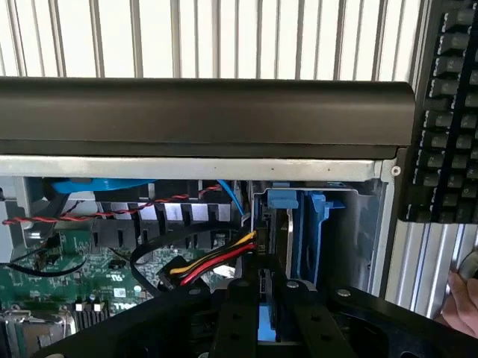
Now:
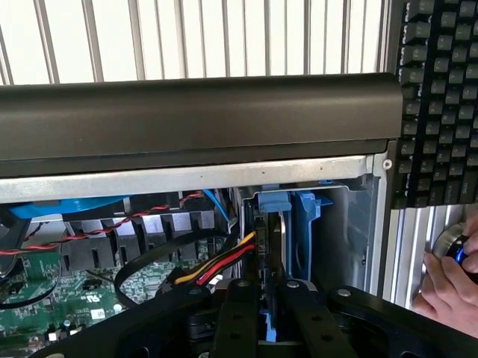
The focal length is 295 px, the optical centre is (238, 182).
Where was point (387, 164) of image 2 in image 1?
[395, 170]
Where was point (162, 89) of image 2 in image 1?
[186, 87]
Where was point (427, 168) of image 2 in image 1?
[455, 184]
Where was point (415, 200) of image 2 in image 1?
[440, 215]
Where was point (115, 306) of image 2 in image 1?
[135, 288]
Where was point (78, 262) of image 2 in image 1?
[105, 240]
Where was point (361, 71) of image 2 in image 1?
[393, 80]
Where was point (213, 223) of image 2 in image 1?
[229, 216]
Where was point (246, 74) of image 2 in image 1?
[275, 78]
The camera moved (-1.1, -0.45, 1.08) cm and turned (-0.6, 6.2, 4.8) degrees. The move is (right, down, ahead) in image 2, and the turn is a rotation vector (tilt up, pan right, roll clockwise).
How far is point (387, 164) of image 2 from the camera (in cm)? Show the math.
Match in image 1: (395, 170)
Lens distortion: small
Corrected for the turn = (395, 170) rotated by (0.6, -6.2, -4.8) degrees = (355, 156)
Disparity in x = 355 - 387 = -32 px
Pixels from centre = 355 - 238 = 117 px
Depth = (focal length * move right - pixels from centre * move ahead) / disparity = (295 * (-1.1) - 117 * 1.08) / (-32) = (-324.5 - 126.36) / (-32) = -450.86 / (-32) = 14.1 cm
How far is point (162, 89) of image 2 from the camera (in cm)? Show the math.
Match in image 1: (186, 87)
Lens distortion: small
Corrected for the turn = (186, 87) rotated by (0.6, -6.2, -4.8) degrees = (144, 87)
Disparity in x = 144 - 162 = -18 px
Pixels from centre = 144 - 238 = -94 px
Depth = (focal length * move right - pixels from centre * move ahead) / disparity = (295 * (-1.1) - (-94) * 1.08) / (-18) = (-324.5 - (-101.52)) / (-18) = -222.98 / (-18) = 12.4 cm
